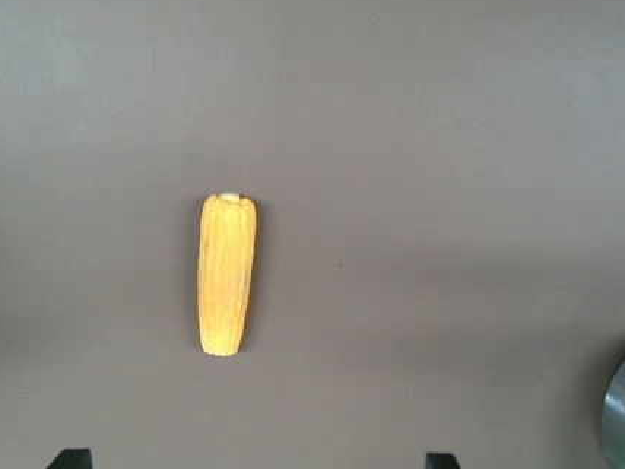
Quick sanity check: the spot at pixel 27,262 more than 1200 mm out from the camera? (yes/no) No
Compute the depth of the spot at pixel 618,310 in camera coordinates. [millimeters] 584 mm
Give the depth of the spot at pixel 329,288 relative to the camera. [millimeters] 567 mm
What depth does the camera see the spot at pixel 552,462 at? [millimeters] 610 mm
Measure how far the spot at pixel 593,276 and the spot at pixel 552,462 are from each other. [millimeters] 211 mm
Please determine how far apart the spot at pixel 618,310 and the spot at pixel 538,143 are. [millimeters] 196 mm
